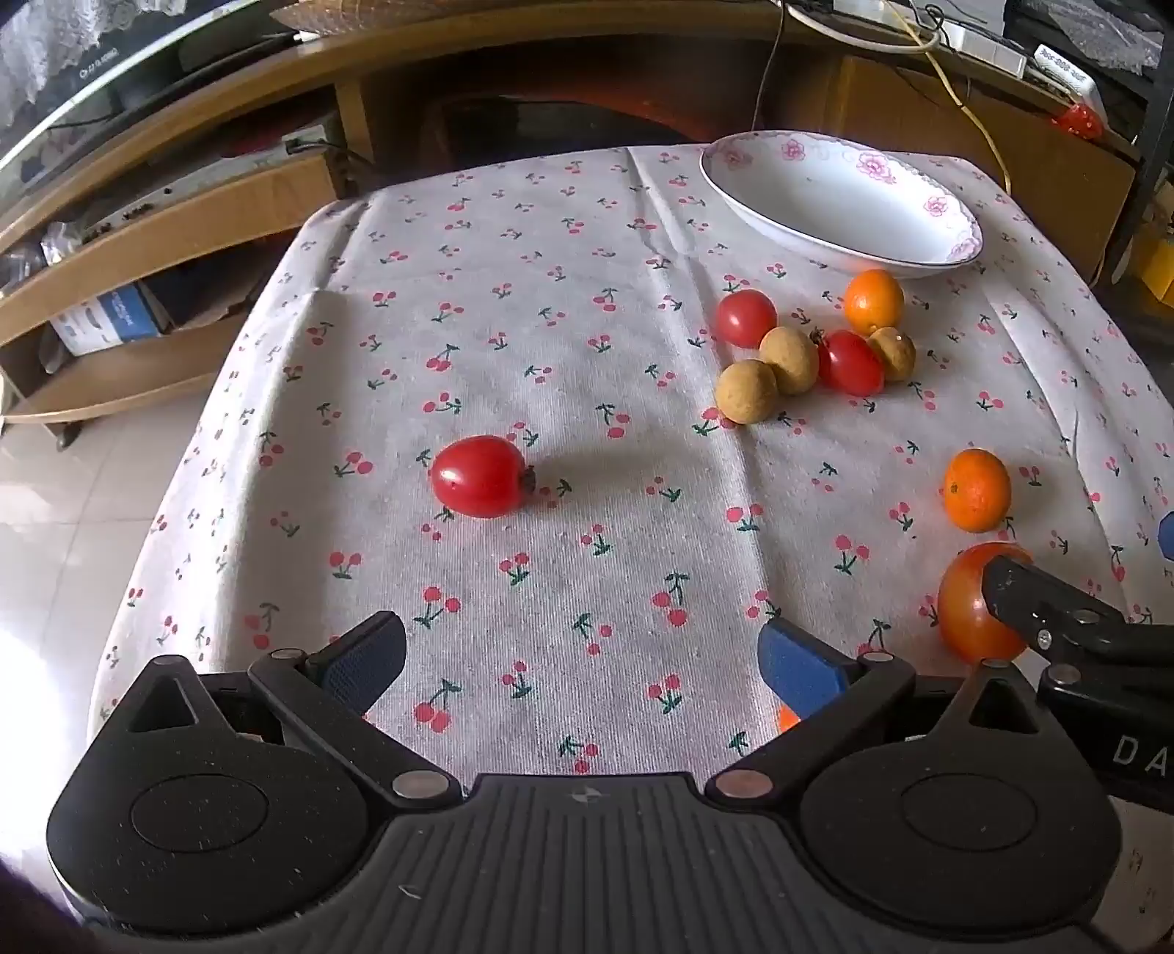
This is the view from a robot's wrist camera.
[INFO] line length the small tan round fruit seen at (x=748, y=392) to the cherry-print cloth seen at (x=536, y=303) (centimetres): 12
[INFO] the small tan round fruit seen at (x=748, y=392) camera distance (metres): 0.20
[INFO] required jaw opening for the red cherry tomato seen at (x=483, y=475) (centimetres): 4
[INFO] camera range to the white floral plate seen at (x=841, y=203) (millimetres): 301
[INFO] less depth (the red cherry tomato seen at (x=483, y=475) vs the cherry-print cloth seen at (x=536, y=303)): red cherry tomato
